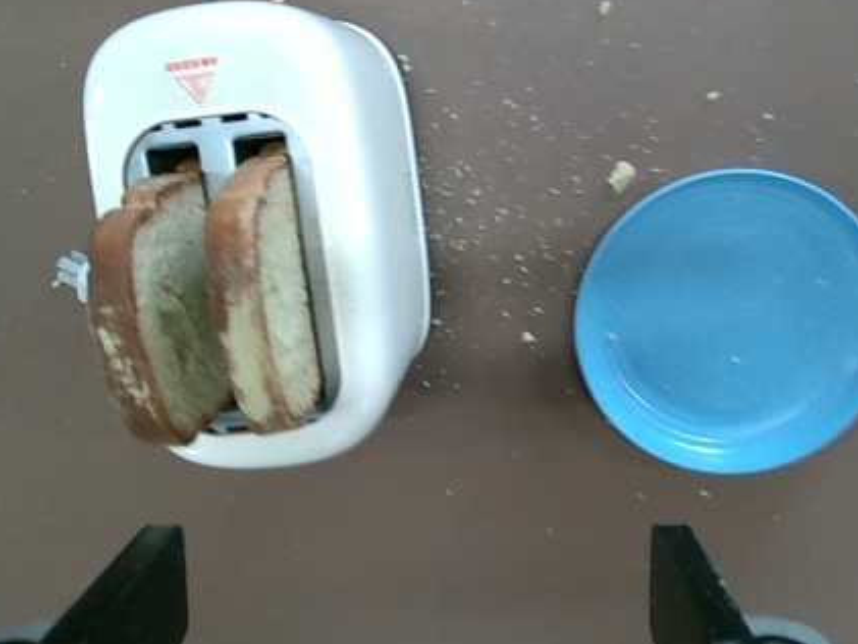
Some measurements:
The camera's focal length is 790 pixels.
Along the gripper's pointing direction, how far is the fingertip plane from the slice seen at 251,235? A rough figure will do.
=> 13 cm
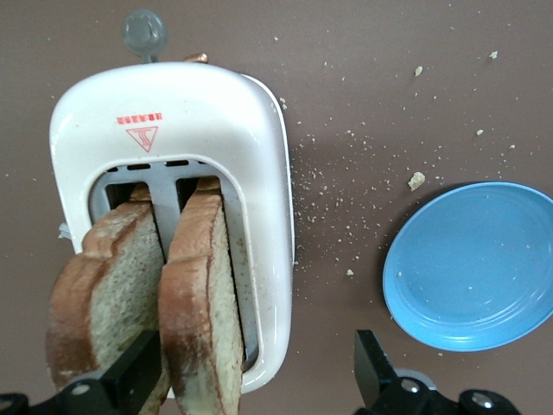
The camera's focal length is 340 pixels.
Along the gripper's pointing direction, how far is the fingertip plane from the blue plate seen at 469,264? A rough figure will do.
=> 20 cm
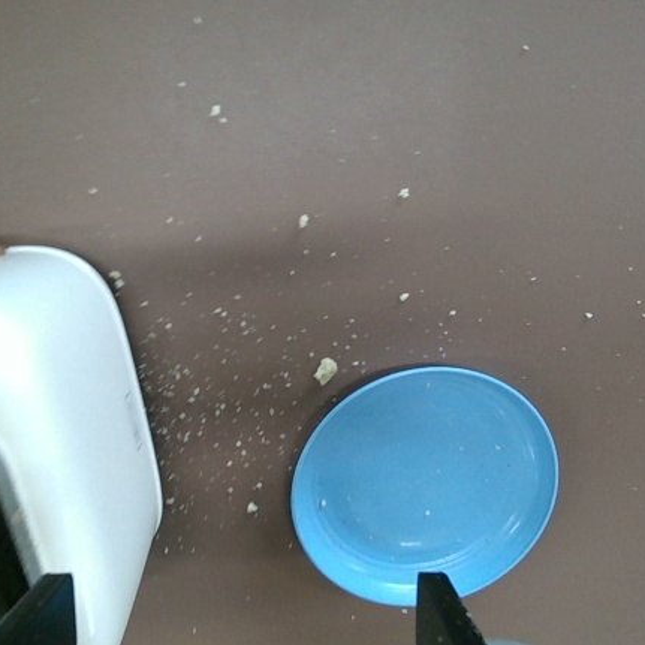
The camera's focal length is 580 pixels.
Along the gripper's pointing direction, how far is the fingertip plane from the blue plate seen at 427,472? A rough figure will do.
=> 27 cm
